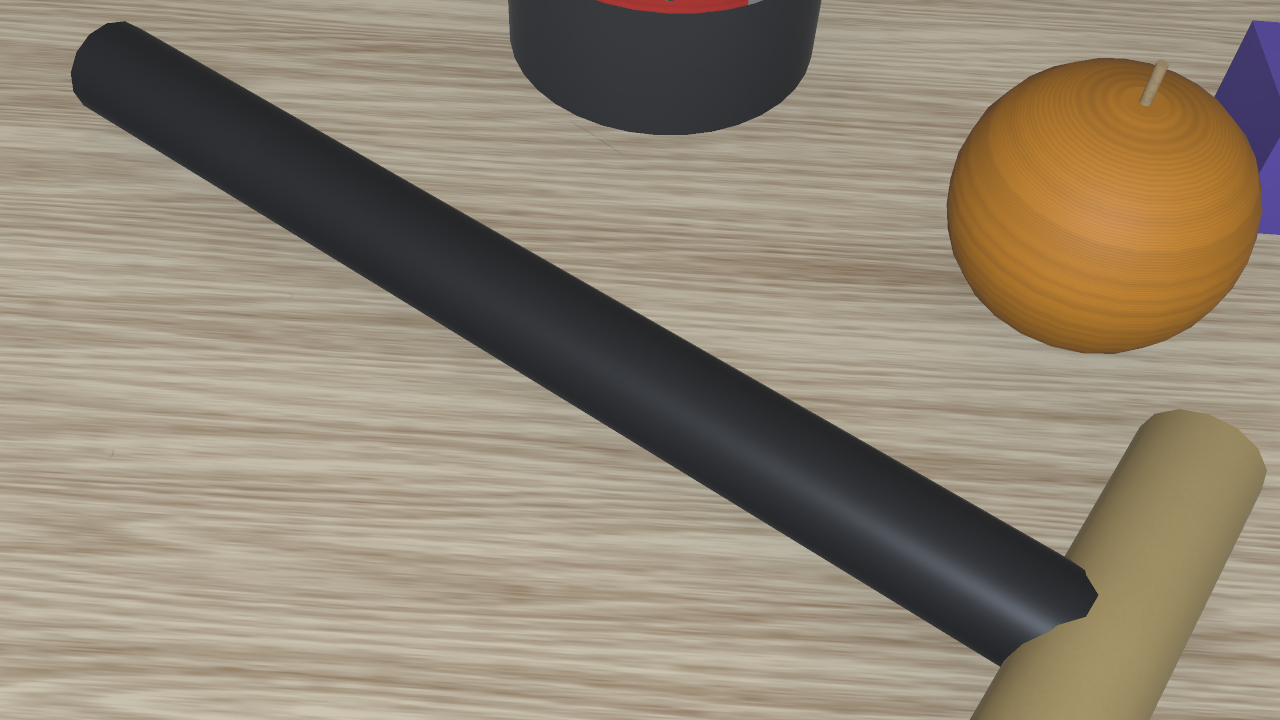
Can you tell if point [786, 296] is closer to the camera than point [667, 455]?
No

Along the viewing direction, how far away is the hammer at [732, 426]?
Its depth is about 26.4 cm.

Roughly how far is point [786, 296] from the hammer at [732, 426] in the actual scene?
Looks like 6.4 cm.

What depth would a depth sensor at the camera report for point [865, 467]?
About 25.8 cm from the camera.

